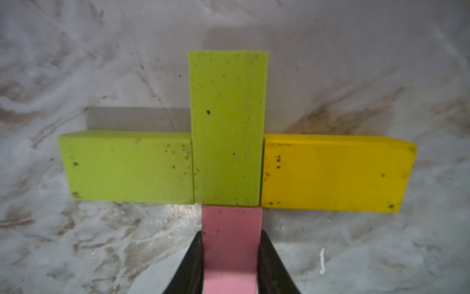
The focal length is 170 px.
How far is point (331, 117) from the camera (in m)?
0.077
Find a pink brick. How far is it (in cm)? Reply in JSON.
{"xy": [230, 254], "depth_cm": 8.1}
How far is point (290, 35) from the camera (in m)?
0.069
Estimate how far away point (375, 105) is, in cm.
7.4
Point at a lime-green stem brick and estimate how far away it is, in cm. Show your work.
Position in the image: (227, 127)
Opposite edges: (191, 128), (264, 128)
Size in the image = 264 − 191 = 73 px
True size ≈ 2.9 cm
Distance from the camera = focal length × true size ÷ size in the image = 170 × 2.9 ÷ 73 = 6.8 cm
